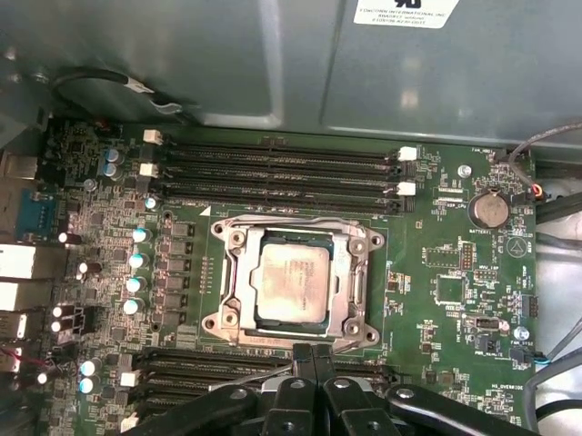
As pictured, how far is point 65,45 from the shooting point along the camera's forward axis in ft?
0.499

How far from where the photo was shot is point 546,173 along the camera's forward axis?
23.3 centimetres

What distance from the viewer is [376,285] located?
0.695 feet

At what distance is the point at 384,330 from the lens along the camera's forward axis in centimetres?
20.9

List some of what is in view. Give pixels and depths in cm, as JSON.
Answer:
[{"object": "cpu cover", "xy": [350, 272], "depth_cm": 20.6}, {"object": "motherboard", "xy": [436, 253], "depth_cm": 21.4}]

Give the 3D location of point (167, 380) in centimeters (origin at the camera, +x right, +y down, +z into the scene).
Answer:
(-6.9, 9.0, 20.3)

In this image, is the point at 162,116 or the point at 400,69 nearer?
the point at 400,69

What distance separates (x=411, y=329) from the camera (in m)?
0.209

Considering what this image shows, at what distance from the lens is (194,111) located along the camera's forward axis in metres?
0.215

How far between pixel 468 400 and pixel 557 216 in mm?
127

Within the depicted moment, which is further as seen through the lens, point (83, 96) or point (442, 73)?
point (83, 96)

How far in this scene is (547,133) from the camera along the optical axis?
18.6cm

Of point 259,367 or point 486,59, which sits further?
point 259,367

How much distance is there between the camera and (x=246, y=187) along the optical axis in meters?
0.218

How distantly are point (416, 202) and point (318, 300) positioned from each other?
0.273 ft

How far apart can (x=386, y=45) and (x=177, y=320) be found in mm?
172

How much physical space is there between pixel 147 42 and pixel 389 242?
0.161 m

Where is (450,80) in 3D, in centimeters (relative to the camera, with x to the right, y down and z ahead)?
(6.9, -6.1, 15.4)
